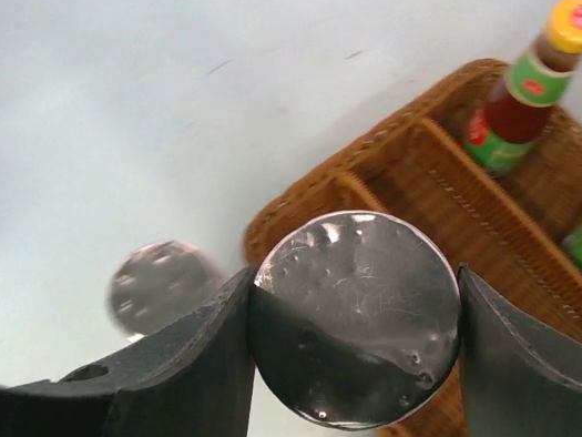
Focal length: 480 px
1. how far past the point at x=81, y=303 is the point at x=134, y=95, depth-wise
(1) 13.4 centimetres
(2) 7.2 centimetres
2
2. What distance is the point at x=504, y=92 from the camera at?
(1) 32.1 centimetres
(2) 64.7 centimetres
1
3. I want to know how far the point at x=309, y=215 is from the camera.
(1) 40.3 centimetres
(2) 24.2 centimetres
(3) 14.5 centimetres
(4) 8.7 centimetres
1
4. how about the point at x=307, y=225, is it farther than 30 centimetres from the camera
(1) Yes
(2) No
2
5. Could you work out the distance between the point at x=504, y=92 and the point at x=307, y=225?
(1) 12.8 centimetres
(2) 25.7 centimetres
(3) 3.2 centimetres
(4) 6.4 centimetres
2
6. please estimate depth for the point at x=361, y=90
(1) 26.4 centimetres
(2) 14.5 centimetres
(3) 48.2 centimetres
(4) 7.9 centimetres
3
7. The point at x=236, y=164 is how far from the camera?
(1) 32.1 centimetres
(2) 46.3 centimetres
2
8. What's the straight distance from the point at x=309, y=215 over to the point at x=81, y=303?
(1) 13.1 centimetres
(2) 20.4 centimetres
2
